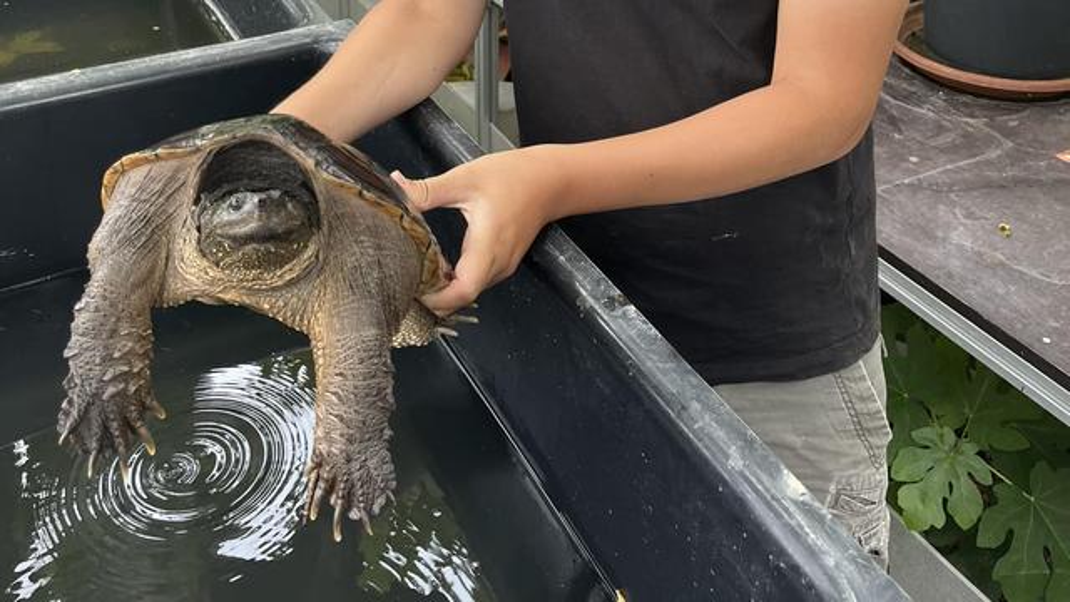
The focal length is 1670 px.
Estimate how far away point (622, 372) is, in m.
1.062
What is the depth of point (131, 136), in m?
1.394
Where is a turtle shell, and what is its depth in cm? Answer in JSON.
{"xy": [318, 158], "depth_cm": 109.8}
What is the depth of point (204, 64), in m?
1.409
